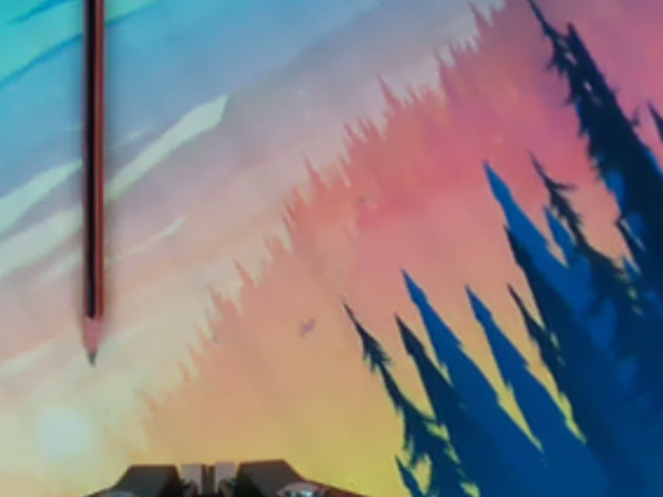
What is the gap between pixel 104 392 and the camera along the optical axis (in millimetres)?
388

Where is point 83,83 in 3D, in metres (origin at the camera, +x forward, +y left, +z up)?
(0.373, 0.089, 0.060)

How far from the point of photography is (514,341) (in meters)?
0.397

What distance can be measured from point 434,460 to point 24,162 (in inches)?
7.33

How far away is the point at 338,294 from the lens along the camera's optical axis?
1.280 feet

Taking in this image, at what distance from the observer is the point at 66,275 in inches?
15.02

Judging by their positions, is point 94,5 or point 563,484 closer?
point 94,5

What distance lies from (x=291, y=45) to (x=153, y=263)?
94 mm

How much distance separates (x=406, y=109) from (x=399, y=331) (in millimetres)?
81

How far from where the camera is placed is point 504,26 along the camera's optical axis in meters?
0.382

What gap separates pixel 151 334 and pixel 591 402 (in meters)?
0.163

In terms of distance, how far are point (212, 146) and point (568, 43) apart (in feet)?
0.431

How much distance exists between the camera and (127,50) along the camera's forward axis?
374 millimetres

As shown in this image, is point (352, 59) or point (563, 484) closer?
point (352, 59)

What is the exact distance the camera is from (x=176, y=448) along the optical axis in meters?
0.392

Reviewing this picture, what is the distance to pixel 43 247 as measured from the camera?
1.245 ft

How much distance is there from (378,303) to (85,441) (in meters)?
0.120

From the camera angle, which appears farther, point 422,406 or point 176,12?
point 422,406

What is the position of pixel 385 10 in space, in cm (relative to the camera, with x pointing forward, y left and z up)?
(37.8, -1.9, 8.5)

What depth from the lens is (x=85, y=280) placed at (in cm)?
38.1

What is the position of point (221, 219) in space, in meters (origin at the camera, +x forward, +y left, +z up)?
(0.384, 0.040, 0.011)
